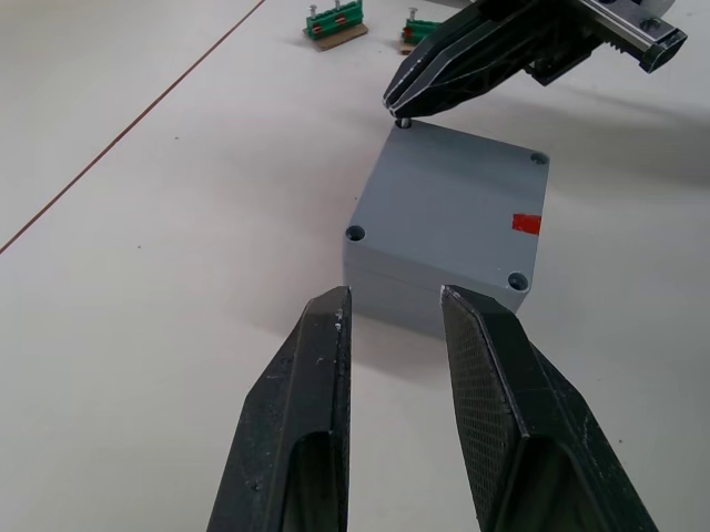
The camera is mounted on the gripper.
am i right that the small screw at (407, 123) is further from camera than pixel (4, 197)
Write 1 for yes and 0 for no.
0

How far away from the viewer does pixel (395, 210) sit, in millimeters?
approx. 174mm

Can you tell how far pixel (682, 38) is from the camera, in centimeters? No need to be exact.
approx. 16cm

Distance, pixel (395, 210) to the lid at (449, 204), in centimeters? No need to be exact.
approx. 2cm

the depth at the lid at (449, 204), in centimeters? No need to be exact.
approx. 18cm

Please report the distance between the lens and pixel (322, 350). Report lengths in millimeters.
approx. 68mm

